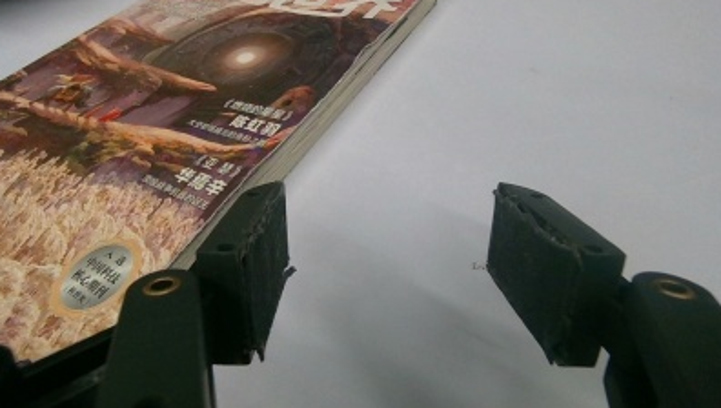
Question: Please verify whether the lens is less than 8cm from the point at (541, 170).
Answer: No

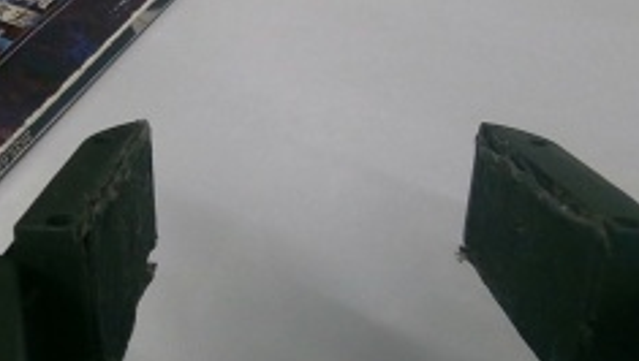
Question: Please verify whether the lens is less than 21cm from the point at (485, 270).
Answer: Yes

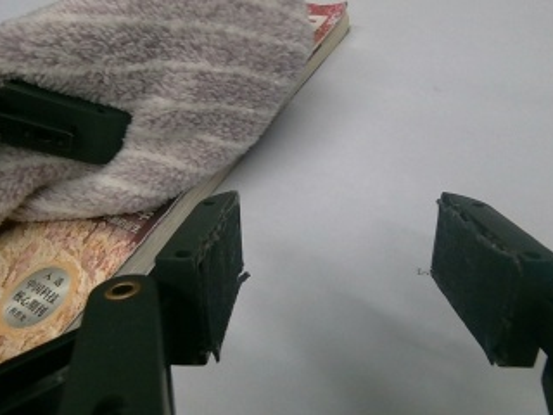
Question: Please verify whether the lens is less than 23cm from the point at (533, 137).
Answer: Yes

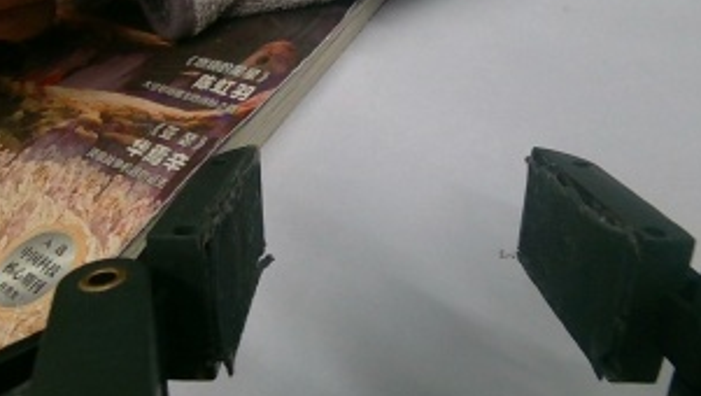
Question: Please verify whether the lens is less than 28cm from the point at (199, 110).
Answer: Yes

